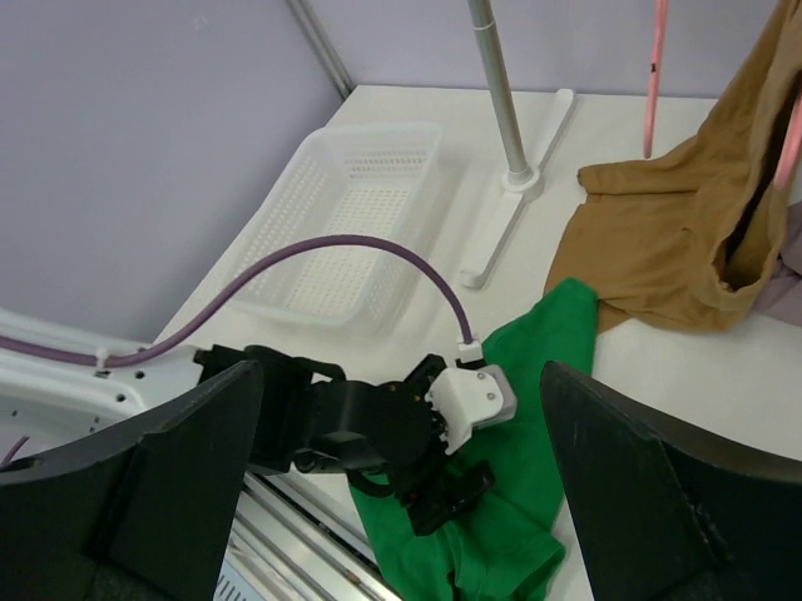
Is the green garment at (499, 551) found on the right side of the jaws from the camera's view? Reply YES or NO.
YES.
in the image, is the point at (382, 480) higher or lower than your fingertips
Lower.
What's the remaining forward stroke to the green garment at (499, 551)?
Approximately 3.1 centimeters.
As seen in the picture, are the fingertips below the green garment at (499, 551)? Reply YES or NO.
NO.
